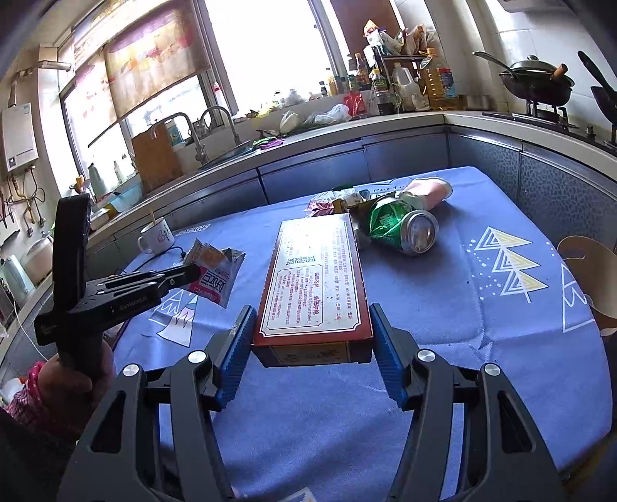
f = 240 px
Question: In terms of distance from the camera, does the spot at (140,264) exceed the spot at (316,74)? Answer yes or no.
Answer: no

Question: How far are the spot at (191,70) and the spot at (271,323) from each other (cm)? Reply in plain English.
Answer: Close to 158.6 cm.

Question: How far off is the spot at (268,81) from whoever took this picture (cm)? Reply in plain English.
Answer: 114.1 cm, roughly.

Question: Which object lies further away from the lens, the spot at (271,323) or the spot at (325,50)? Reply in plain English.
Answer: The spot at (325,50) is farther.

Question: How far is the spot at (140,264) from the spot at (325,50) (cm)? Reply in plain English.
Answer: It comes to 146.5 cm.

Question: How far does the camera sit from the spot at (191,70) (cm)? Reply in plain English.
Answer: 97.9 cm, roughly.

